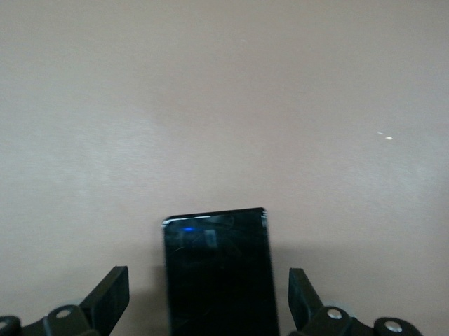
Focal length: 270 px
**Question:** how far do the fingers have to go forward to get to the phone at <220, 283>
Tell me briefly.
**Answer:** Around 0.6 cm to go.

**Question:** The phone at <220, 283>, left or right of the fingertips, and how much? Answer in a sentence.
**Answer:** I'd say 0.6 cm to the right.

